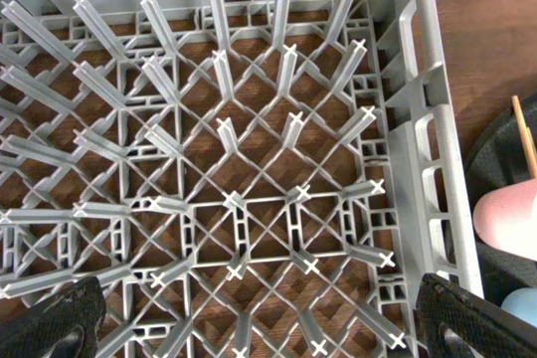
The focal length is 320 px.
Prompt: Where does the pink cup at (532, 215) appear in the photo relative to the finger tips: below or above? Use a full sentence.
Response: In the photo, the pink cup at (532, 215) is above the finger tips.

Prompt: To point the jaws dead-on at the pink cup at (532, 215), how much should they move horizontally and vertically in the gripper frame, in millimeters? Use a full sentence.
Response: The in-plane displacement from the gripper axis to the pink cup at (532, 215) amounts to 198 millimeters right and 54 millimeters down.

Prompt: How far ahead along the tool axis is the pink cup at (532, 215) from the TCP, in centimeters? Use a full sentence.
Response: Counting only the direction the gripper points, the pink cup at (532, 215) is ahead of the jaw tips by 12.8 centimeters.

